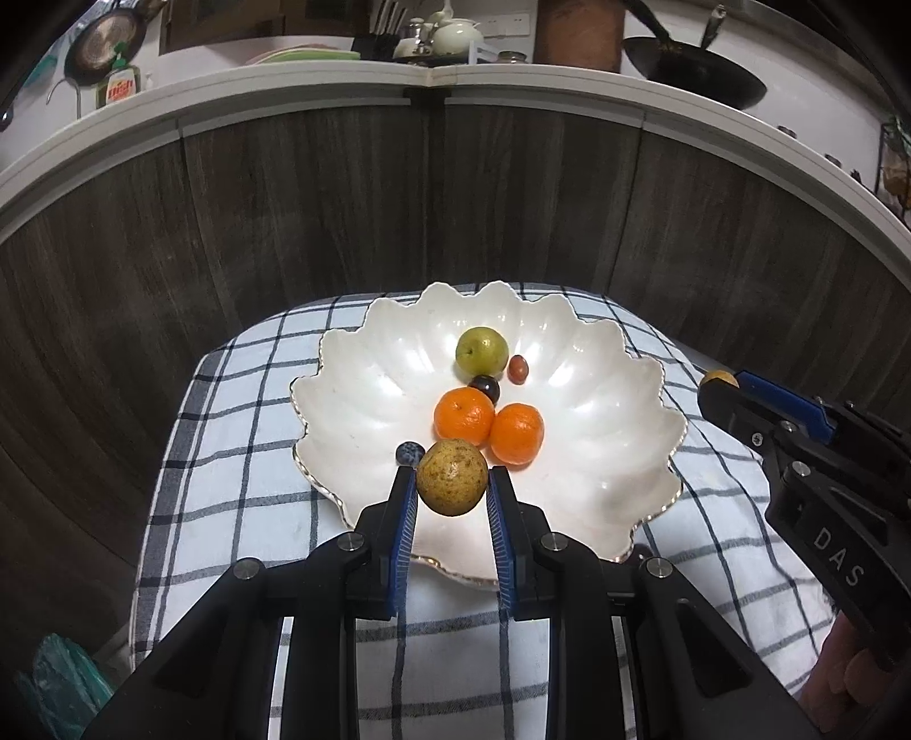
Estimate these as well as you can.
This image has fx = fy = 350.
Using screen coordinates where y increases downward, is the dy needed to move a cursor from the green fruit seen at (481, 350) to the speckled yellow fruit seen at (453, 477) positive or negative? positive
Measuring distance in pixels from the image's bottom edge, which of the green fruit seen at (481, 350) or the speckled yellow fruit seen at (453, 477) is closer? the speckled yellow fruit
